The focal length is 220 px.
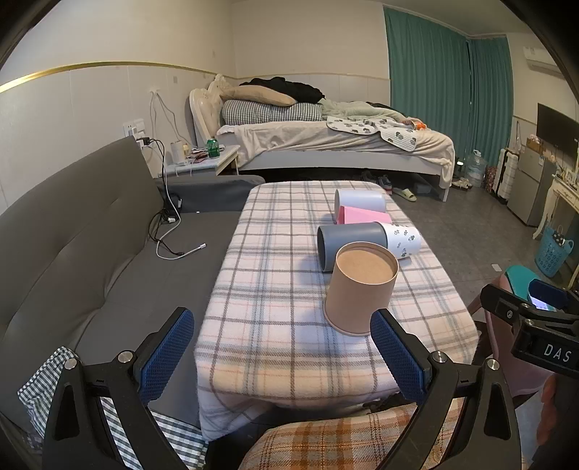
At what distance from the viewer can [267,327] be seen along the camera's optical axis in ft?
0.901

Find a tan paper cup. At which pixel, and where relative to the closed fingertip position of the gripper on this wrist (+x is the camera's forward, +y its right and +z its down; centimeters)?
[360,287], offset (8.1, 8.0, 0.6)

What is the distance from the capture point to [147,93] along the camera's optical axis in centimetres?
87.2

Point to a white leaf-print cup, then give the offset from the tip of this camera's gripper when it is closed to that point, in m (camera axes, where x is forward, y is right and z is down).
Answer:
(404, 239), offset (0.189, 0.198, -0.048)

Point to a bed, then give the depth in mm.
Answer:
(326, 145), 1487 mm

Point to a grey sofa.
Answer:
(72, 235)

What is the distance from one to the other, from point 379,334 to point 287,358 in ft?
0.563

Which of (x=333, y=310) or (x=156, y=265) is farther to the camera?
(x=156, y=265)

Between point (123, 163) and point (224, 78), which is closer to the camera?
point (123, 163)

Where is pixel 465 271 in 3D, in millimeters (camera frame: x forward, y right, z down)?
(947, 1061, 140)

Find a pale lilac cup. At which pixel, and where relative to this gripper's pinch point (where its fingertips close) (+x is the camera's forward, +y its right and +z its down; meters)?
(360, 200), offset (0.285, 0.158, -0.128)

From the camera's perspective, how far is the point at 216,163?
110.7 centimetres

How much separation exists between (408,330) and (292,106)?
5.949ft

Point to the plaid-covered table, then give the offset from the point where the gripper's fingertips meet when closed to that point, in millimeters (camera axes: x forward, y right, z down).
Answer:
(275, 289), offset (196, -8, 28)

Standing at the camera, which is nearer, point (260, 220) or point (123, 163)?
point (260, 220)

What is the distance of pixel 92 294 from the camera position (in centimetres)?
52.8

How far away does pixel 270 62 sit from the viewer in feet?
7.213

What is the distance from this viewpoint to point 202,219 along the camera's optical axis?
0.934 m

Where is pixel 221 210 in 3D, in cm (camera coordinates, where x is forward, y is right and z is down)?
(98.8, -27.3, -16.8)

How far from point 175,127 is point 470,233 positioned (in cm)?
225.3

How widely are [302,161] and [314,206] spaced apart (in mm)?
1174

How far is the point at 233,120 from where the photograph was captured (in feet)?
5.176

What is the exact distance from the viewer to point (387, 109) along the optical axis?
1641 mm
